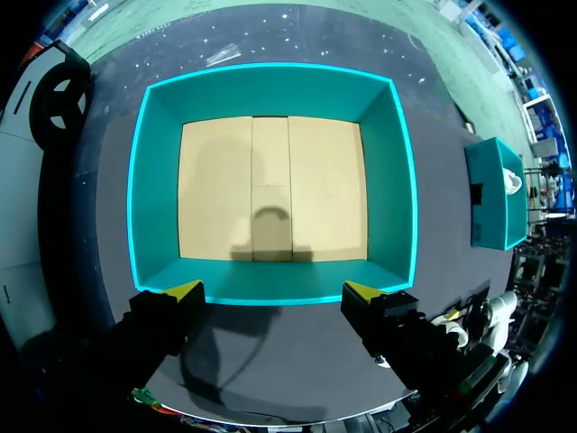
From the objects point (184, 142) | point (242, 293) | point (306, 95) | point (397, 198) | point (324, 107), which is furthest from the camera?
point (184, 142)

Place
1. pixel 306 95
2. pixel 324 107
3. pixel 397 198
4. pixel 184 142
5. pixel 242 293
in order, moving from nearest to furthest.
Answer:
pixel 242 293 < pixel 397 198 < pixel 306 95 < pixel 324 107 < pixel 184 142

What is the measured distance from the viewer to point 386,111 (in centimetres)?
22.5

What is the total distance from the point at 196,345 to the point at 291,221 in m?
0.356

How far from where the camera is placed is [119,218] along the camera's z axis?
323mm

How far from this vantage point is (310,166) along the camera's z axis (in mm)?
327

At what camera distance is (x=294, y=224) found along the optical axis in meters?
0.326

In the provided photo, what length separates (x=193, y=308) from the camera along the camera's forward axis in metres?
0.093

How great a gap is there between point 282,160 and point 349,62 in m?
0.315

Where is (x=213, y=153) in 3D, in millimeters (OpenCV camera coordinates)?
(-123, -112, 322)

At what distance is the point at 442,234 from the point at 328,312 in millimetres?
336

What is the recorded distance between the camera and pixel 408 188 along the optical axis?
20.4 centimetres

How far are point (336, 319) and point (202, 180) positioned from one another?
0.377 m

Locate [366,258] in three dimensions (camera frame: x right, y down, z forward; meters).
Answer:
(0.162, 0.082, 0.328)

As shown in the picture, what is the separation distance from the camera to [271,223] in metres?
0.325

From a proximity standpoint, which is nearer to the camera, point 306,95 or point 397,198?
point 397,198

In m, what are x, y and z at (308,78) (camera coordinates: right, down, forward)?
(0.040, -0.191, 0.217)

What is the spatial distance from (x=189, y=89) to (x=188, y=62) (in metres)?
0.220

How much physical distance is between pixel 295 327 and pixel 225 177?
319mm

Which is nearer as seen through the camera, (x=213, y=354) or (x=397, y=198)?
(x=397, y=198)

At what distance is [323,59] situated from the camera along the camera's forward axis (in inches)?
12.83

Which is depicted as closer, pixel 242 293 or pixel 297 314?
pixel 242 293

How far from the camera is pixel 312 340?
336mm
